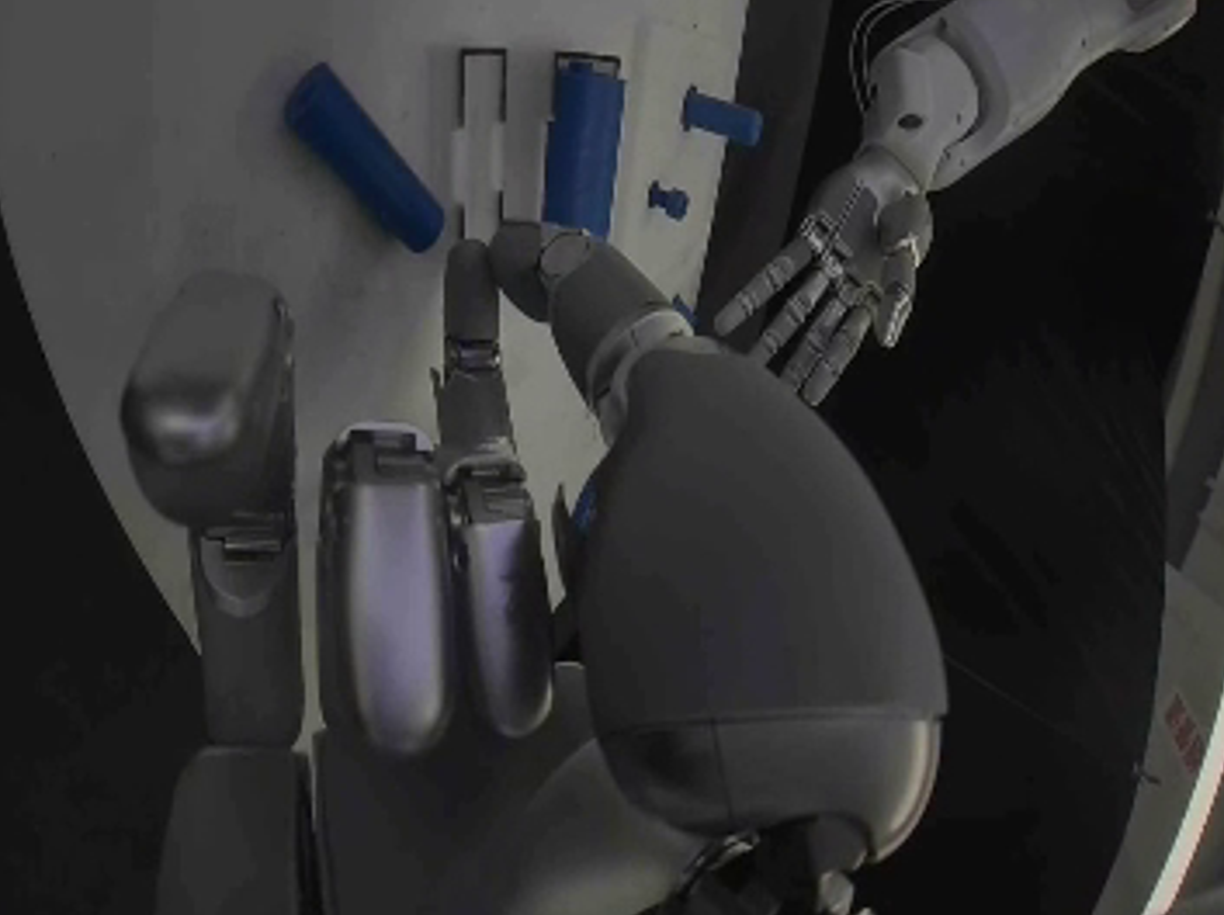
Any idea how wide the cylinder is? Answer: 1.5cm
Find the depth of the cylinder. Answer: 10.6cm
